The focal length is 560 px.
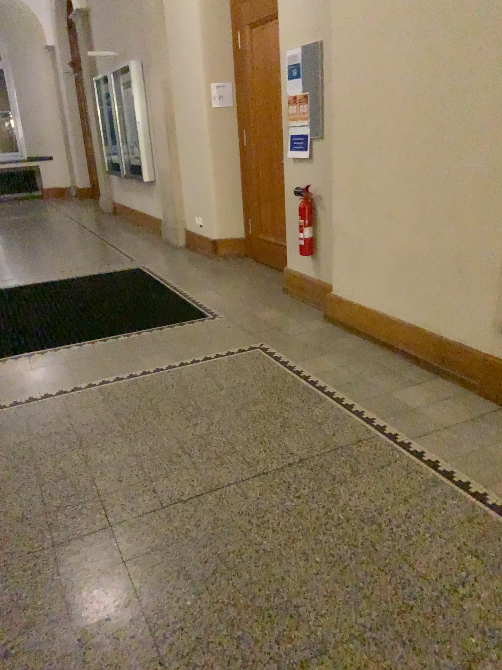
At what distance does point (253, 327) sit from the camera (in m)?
3.97

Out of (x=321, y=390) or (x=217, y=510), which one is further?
(x=321, y=390)

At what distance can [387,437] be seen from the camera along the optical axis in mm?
2469

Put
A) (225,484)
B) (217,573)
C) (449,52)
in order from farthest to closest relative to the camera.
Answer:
(449,52), (225,484), (217,573)

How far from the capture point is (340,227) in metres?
3.68

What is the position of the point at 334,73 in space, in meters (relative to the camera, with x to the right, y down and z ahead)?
(0.52, -1.55, 3.39)

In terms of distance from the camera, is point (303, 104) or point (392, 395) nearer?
point (392, 395)

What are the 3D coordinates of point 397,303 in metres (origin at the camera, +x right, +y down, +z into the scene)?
(0.88, -0.14, 3.31)

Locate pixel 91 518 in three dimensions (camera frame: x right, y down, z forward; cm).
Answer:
(-59, 70, 206)

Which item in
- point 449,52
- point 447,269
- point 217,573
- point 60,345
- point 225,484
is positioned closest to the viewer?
point 217,573

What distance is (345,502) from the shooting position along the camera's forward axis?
206cm

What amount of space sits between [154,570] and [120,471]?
624 mm

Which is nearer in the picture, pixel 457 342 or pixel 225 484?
pixel 225 484

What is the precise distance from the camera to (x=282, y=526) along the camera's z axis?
77.2 inches

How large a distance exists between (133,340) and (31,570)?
6.93 ft

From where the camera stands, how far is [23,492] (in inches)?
88.3

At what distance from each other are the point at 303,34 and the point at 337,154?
974mm

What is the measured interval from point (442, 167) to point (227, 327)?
1840 millimetres

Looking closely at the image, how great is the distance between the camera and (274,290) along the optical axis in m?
4.78

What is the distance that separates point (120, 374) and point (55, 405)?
0.45 m

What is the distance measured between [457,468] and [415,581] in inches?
25.1

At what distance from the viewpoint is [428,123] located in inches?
109

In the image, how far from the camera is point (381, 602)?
1627 mm
